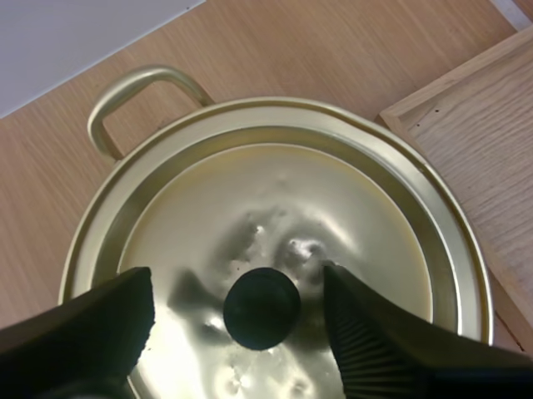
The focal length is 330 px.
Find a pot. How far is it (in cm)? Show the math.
Position in the image: (286, 184)
Opposite edges: (82, 220), (488, 287)
Span in the image = √((488 - 82)² + (287 - 220)²) = 411 px
Real span ≈ 16.8 cm
Distance from the camera = focal length × real span / span in the image = 330 × 16.8 / 411 = 13.5 cm
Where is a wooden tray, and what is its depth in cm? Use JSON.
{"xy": [469, 120], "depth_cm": 20.3}
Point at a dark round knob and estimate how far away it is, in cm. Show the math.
Position in the image: (261, 303)
Opposite edges: (235, 283), (287, 335)
Span in the image = √((287 - 235)² + (335 - 283)²) = 74 px
Real span ≈ 2.4 cm
Distance from the camera = focal length × real span / span in the image = 330 × 2.4 / 74 = 10.7 cm
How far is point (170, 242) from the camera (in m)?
0.141
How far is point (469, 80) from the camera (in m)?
0.201
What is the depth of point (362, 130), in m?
0.137
